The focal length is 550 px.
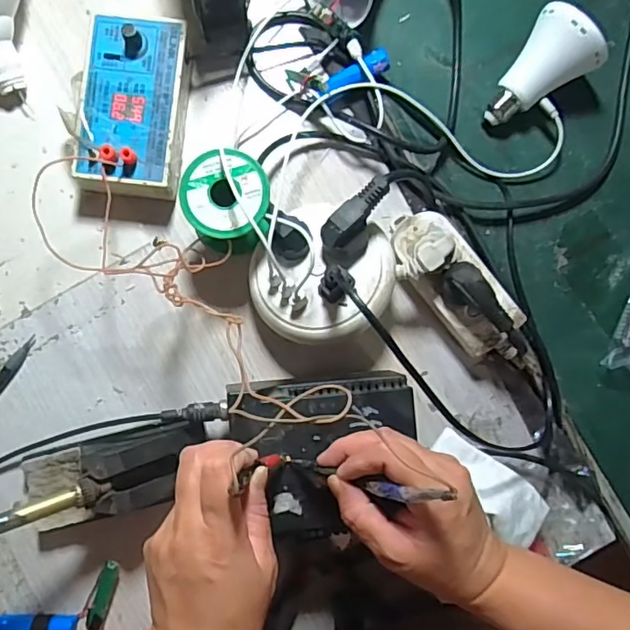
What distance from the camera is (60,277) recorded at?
47.0cm

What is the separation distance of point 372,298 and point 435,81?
0.718 ft

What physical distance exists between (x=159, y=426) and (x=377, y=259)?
22.9 cm

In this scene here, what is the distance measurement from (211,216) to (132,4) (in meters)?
0.24

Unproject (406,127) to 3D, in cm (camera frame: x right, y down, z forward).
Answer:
(8.0, -16.7, 50.1)

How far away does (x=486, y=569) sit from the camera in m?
0.33

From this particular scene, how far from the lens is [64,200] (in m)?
0.47

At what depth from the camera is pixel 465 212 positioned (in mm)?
495

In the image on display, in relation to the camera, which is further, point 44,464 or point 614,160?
point 614,160

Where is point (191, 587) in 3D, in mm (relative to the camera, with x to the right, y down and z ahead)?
(-66, 144, 278)

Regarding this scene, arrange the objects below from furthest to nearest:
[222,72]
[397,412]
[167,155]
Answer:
[222,72] → [167,155] → [397,412]

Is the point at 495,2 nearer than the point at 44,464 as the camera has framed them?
No

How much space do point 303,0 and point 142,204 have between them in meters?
0.23

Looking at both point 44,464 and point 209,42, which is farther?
point 209,42

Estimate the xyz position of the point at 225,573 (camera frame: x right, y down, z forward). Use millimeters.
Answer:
(-48, 136, 280)

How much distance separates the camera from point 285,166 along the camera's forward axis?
1.610 feet

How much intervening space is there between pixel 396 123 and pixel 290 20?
133mm

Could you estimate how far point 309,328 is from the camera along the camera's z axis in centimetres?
42.9

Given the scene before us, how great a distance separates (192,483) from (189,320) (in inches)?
7.89

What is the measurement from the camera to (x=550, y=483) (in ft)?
1.58

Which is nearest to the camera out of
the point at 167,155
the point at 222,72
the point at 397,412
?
the point at 397,412

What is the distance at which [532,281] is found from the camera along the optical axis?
1.648 feet

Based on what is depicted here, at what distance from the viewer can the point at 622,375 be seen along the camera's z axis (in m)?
0.50
